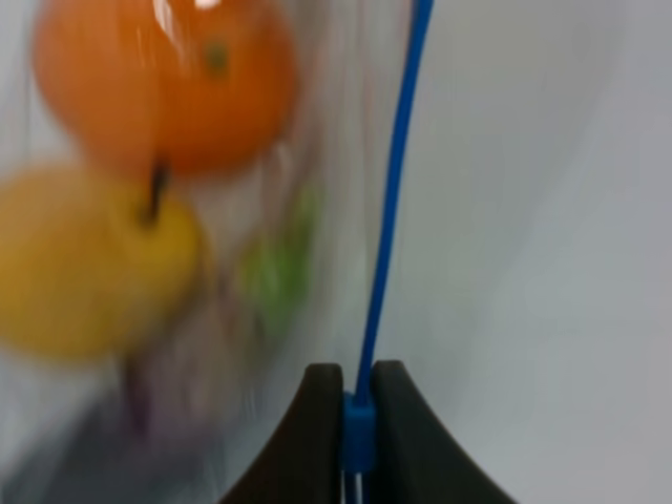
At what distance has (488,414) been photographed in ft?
0.577

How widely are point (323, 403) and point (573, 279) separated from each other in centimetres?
9.5

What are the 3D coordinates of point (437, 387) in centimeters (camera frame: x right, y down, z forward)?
(2.8, 3.8, 18.5)

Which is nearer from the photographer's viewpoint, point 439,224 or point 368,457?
point 368,457

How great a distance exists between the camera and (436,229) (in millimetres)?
190

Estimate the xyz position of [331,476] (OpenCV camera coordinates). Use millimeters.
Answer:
(-1, 32, 92)

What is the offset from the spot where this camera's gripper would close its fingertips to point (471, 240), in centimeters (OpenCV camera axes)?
(3.4, -3.4, 6.0)

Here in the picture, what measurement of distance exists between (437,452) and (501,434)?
0.303 feet

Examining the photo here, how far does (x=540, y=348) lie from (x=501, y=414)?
2.1 centimetres

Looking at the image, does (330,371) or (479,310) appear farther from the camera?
(479,310)

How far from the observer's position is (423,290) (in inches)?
7.50

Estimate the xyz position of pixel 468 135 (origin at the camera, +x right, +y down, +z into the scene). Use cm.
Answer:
(3.8, -3.6, 19.0)

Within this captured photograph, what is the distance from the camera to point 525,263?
17.5 centimetres

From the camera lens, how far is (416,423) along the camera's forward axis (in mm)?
96

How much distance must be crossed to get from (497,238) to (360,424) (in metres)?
0.090

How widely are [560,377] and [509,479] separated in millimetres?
32

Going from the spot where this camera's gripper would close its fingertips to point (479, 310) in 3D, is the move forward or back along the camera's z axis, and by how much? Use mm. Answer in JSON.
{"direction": "forward", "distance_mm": 57}

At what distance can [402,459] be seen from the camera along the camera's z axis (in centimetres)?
8.8

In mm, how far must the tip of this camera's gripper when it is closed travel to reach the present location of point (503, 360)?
66

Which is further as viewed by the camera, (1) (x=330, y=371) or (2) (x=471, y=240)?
(2) (x=471, y=240)

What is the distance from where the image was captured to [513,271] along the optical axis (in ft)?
0.580

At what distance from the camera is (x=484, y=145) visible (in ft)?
0.616

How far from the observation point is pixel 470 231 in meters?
0.184
